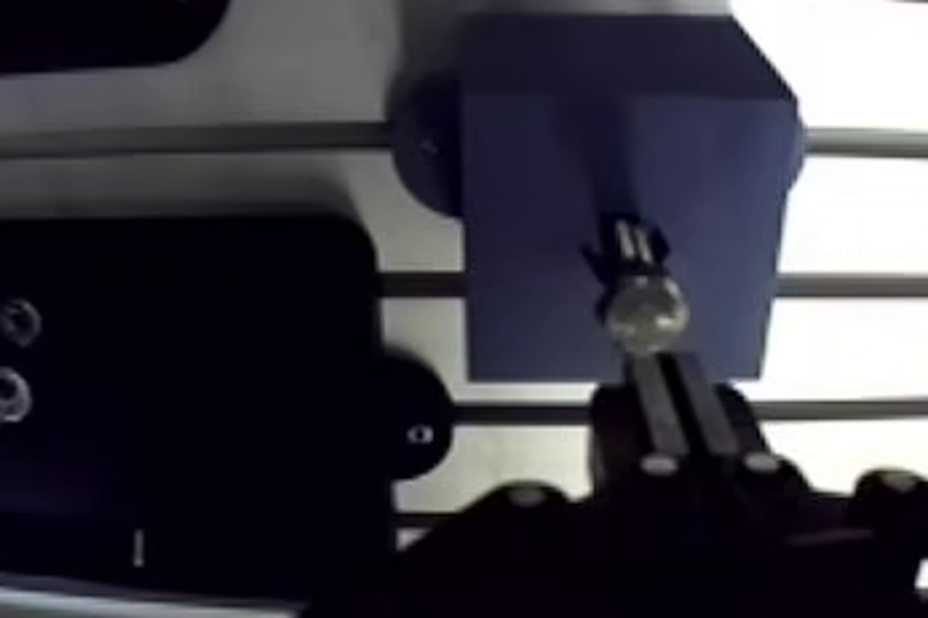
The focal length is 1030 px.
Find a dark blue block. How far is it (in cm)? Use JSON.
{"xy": [627, 108], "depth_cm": 21.6}
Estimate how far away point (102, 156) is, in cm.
30.1
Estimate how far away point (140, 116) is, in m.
0.293
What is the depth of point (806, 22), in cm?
27.4
